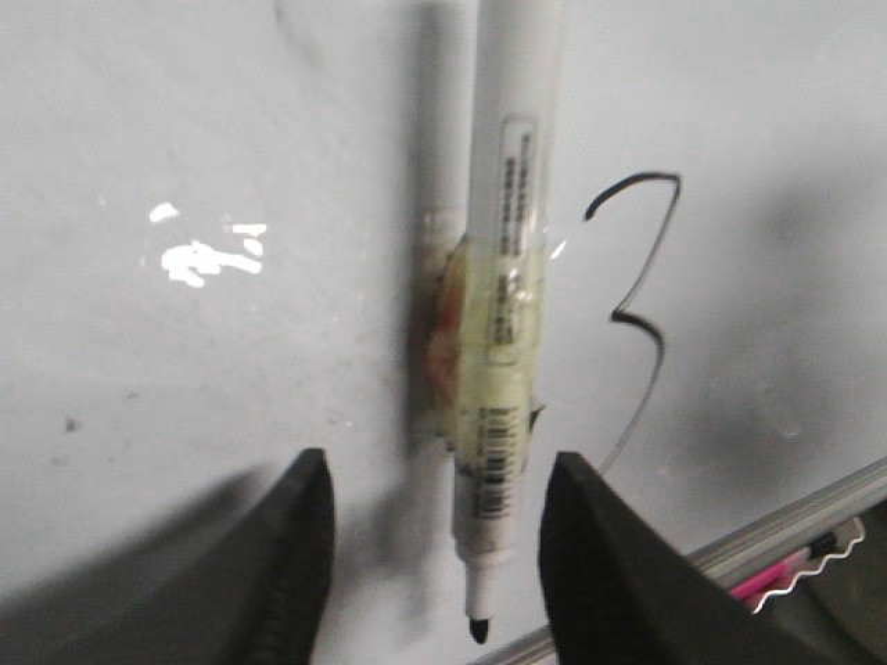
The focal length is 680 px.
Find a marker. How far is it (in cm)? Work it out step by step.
Position in the image: (519, 31)
Edge pixels: (460, 316), (539, 322)
Apparent size = sqrt((539 - 460)^2 + (322 - 316)^2) = 79 px
Physical size ≈ 1.4 cm
Distance = focal length * physical size / apparent size = 680 * 1.4 / 79 = 12.1 cm
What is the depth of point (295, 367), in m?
0.126
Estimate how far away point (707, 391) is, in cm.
21.0
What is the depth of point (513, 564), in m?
0.174
